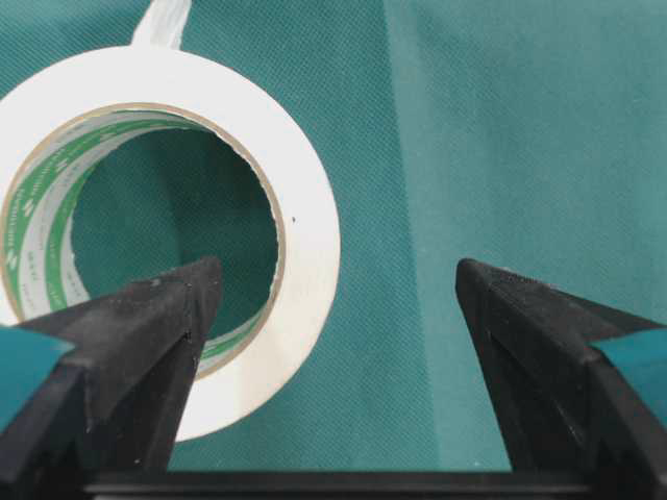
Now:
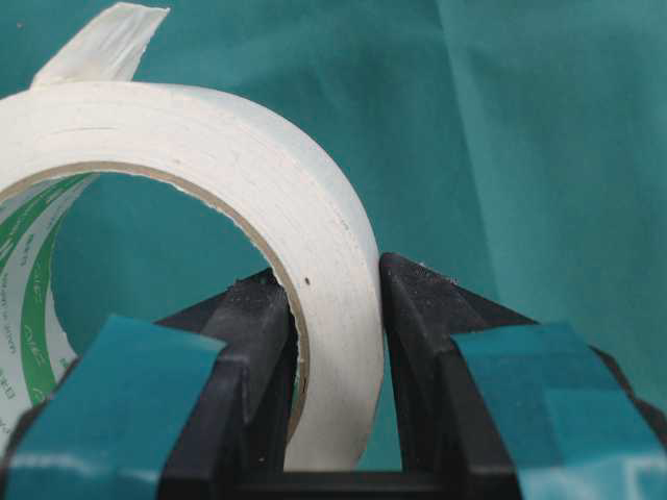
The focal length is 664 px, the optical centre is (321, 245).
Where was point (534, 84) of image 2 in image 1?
[502, 67]
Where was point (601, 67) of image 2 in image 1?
[599, 53]
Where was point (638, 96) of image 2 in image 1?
[645, 101]
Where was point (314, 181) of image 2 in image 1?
moved
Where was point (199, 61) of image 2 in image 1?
out of view
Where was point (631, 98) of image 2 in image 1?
[635, 103]
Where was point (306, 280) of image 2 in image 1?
moved
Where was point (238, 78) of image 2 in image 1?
out of view
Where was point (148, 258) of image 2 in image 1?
out of view
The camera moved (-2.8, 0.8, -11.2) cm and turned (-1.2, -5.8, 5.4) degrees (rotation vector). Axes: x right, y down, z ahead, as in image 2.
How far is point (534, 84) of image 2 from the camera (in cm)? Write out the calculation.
Same point in image 1: (502, 67)
Lens distortion: small
Corrected for the turn = (502, 67) rotated by (1.2, 5.8, -5.4) degrees = (559, 26)
Shift in y = 26 - 84 = -58 px
Pixels from centre = 26 - 245 = -219 px
Depth = (focal length × move down - pixels from centre × move ahead) / shift = (664 × 0.8 - (-219) × (-11.2)) / (-58) = (531.2 - 2452.8) / (-58) = -1921.6 / (-58) = 33.1 cm
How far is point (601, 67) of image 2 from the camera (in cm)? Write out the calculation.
Same point in image 1: (599, 53)
Lens distortion: small
Corrected for the turn = (599, 53) rotated by (1.2, 5.8, -5.4) degrees = (662, -2)
Shift in y = -2 - 67 = -69 px
Pixels from centre = -2 - 245 = -247 px
Depth = (focal length × move down - pixels from centre × move ahead) / shift = (664 × 0.8 - (-247) × (-11.2)) / (-69) = (531.2 - 2766.4) / (-69) = -2235.2 / (-69) = 32.4 cm
